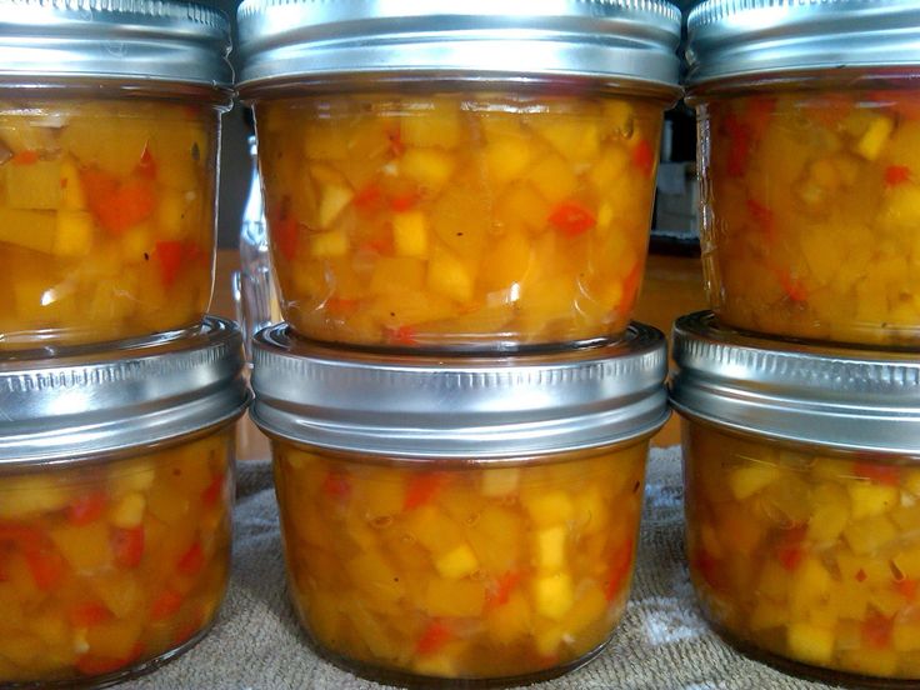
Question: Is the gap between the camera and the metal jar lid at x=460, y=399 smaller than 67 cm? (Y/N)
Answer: Y

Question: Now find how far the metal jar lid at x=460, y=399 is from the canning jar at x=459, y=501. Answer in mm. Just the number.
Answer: 21

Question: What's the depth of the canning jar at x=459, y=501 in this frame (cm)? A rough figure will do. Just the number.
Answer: 31

